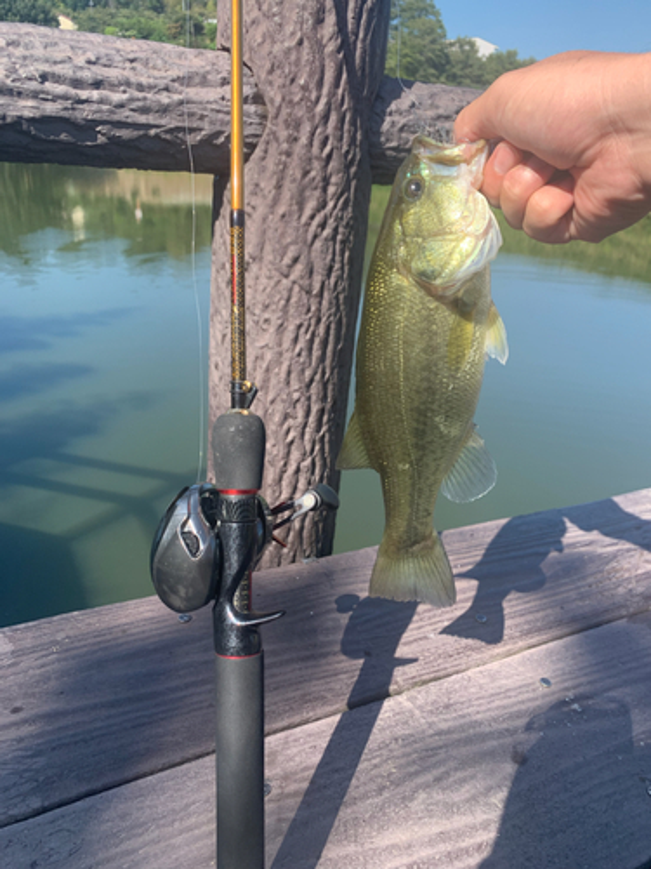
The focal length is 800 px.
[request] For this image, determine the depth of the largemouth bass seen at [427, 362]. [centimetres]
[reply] Around 49.7 centimetres.
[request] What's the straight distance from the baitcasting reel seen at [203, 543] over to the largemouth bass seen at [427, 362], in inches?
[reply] Just about 7.1 inches.
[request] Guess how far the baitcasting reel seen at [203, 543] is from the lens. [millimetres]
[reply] Approximately 418 millimetres.
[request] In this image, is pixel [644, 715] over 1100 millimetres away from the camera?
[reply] No.
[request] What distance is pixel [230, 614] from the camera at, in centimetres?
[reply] It's roughly 41.9 centimetres from the lens.
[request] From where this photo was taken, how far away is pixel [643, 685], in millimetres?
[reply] Somewhere near 605 millimetres.
